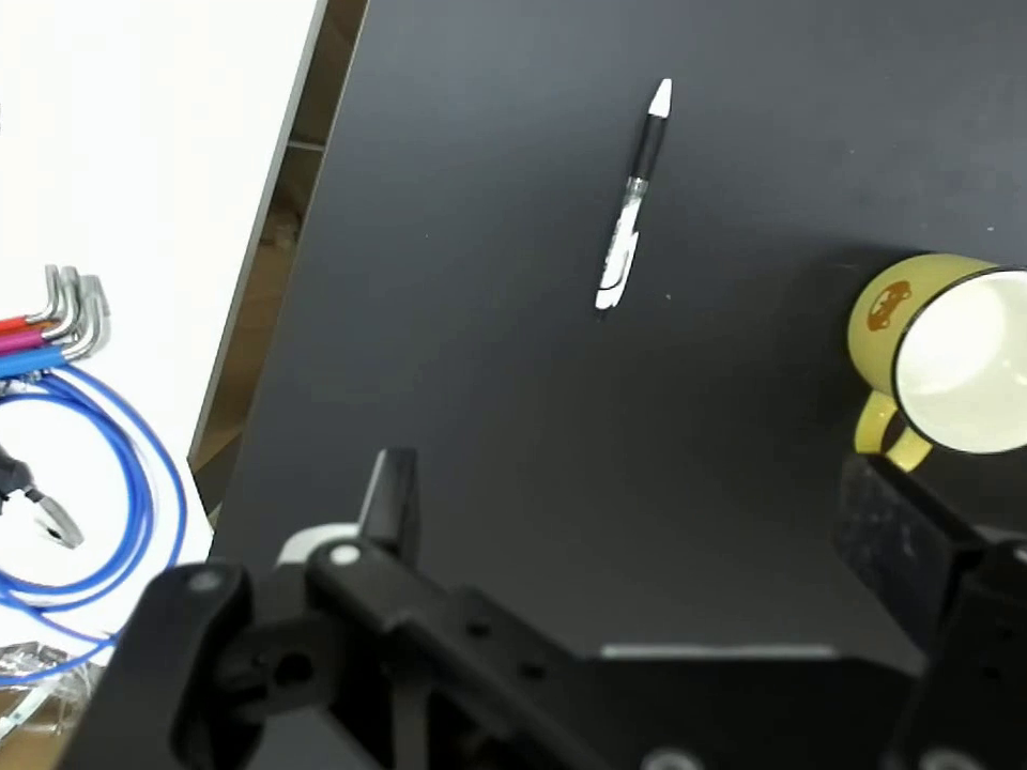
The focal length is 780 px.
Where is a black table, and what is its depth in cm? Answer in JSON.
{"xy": [493, 320], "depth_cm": 48.2}
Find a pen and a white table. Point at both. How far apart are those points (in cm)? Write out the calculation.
Pen: at (632, 199), depth ≈ 44.3 cm
White table: at (172, 245), depth ≈ 51.0 cm
Offset across the image ≈ 28.6 cm
Depth offset = 51.0 - 44.3 = 6.7 cm
Distance = √(offset across the image² + depth offset²) = √(28.6² + 6.7²) = 29.4 cm
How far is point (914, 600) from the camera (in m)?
0.134
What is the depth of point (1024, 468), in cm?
47.9
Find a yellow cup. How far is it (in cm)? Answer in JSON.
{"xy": [969, 354], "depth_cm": 37.7}
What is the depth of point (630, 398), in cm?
48.9
